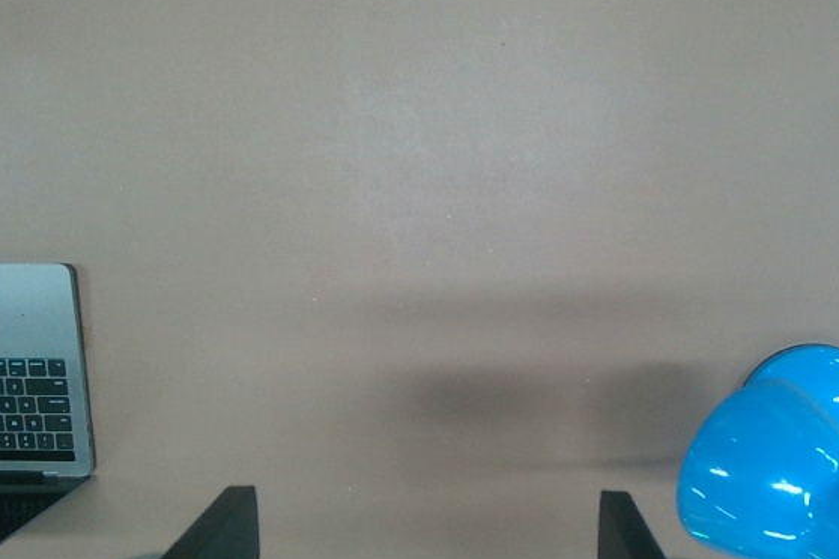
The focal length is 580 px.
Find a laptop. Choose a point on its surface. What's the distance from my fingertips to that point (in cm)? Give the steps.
Where the fingertips would meet: pixel (434, 504), depth ≈ 16.4 cm
Laptop: pixel (39, 418), depth ≈ 56.0 cm
Forward = object depth - fingertip depth = 56.0 - 16.4 = 39.6 cm
Right of the fingertips ≈ -41.0 cm
Down from the fingertips ≈ 6.3 cm
Distance = √(forward² + right² + down²) = √(39.6² + (-41.0)² + 6.3²) = 57.3 cm
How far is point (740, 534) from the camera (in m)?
0.33
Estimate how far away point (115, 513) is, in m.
0.58
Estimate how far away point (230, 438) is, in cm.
56.7
